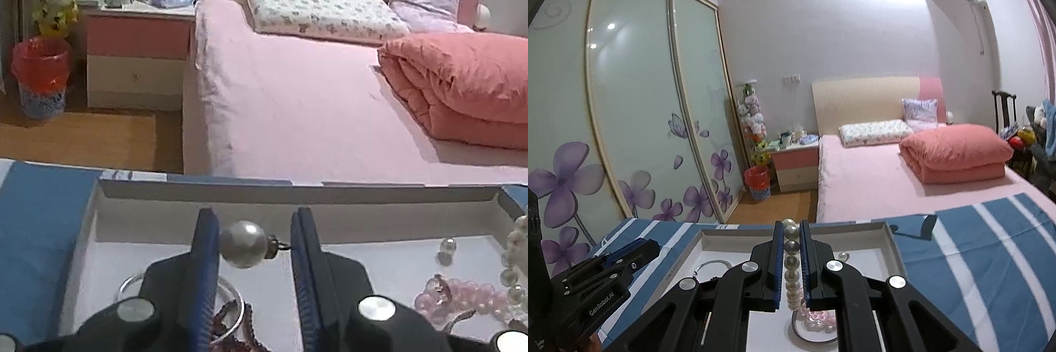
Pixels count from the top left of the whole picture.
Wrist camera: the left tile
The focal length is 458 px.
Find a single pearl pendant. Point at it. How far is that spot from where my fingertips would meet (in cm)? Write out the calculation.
Where the fingertips would meet: at (255, 231), depth ≈ 13.1 cm
Single pearl pendant: at (243, 241), depth ≈ 12.3 cm
Ahead = object depth - fingertip depth = 12.3 - 13.1 = -0.8 cm
Right of the fingertips ≈ -0.3 cm
Down from the fingertips ≈ 0.1 cm
Total distance = sqrt(ahead^2 + right^2 + down^2) = sqrt((-0.8)^2 + (-0.3)^2 + 0.1^2) = 0.9 cm
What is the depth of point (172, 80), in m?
1.913
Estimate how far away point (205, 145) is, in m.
1.094
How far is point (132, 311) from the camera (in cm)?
7.5
